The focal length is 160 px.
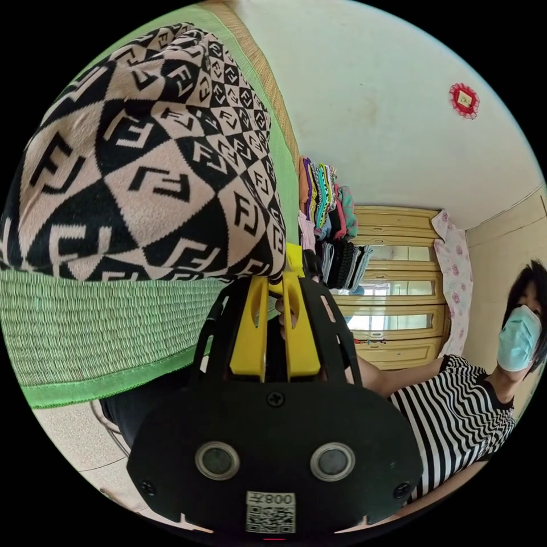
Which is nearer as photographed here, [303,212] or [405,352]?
[303,212]

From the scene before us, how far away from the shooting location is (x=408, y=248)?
1.238 m

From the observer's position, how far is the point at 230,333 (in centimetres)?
7.6

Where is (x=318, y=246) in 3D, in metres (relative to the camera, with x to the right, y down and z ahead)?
(0.312, -0.244, 1.146)

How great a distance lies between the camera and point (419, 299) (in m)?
1.192

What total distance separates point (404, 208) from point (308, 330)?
6.230 feet

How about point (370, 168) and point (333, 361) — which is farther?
point (370, 168)

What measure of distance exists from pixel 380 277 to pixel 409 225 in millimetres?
625

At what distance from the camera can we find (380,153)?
0.707 meters

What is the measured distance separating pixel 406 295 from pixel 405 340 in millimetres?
451

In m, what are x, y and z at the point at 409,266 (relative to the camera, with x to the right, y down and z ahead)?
(1.295, -0.123, 1.232)

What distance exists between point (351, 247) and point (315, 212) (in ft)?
1.507

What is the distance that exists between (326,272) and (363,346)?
0.867 metres

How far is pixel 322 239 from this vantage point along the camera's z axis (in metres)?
1.192

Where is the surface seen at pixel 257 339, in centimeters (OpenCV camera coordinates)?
(-0.9, 2.9, 7.5)

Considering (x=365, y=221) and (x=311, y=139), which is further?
(x=365, y=221)

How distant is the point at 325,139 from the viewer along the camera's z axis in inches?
27.64

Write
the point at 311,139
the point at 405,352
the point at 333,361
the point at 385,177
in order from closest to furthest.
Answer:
1. the point at 333,361
2. the point at 311,139
3. the point at 385,177
4. the point at 405,352

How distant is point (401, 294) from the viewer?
1.257m

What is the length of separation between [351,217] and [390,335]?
116.2cm

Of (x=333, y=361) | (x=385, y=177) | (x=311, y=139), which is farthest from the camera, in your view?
(x=385, y=177)

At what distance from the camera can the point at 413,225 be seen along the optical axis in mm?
1202

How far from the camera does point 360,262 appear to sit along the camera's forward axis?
1.107 metres
